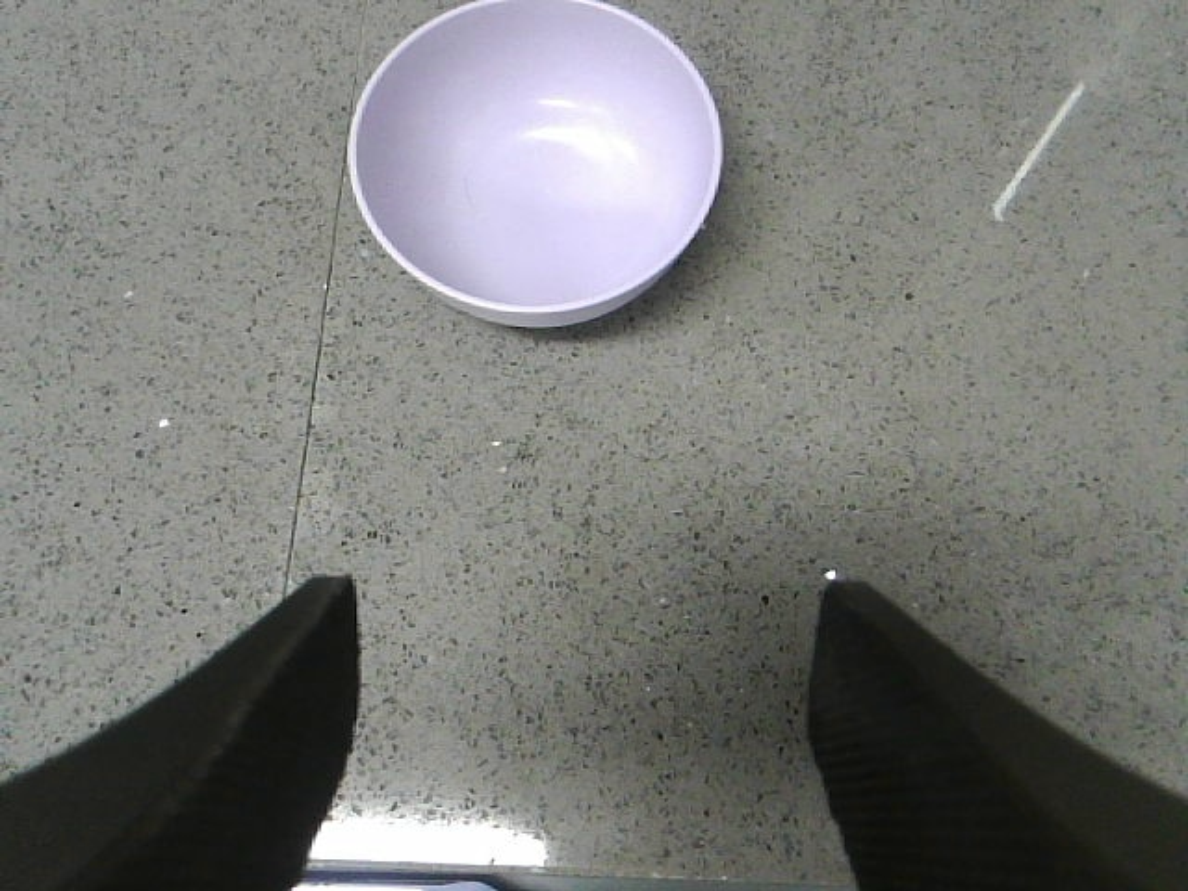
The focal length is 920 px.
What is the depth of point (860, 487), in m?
0.349
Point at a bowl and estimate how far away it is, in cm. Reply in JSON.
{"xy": [533, 153], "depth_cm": 38.0}
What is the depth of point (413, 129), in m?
0.357
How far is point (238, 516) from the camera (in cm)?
34.4
